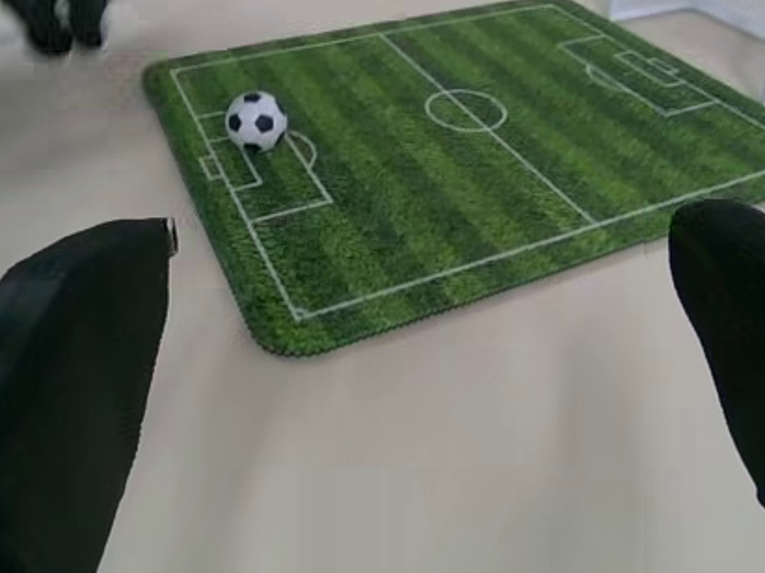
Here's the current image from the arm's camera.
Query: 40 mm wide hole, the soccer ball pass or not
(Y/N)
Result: Y
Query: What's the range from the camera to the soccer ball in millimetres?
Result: 275 mm, roughly.
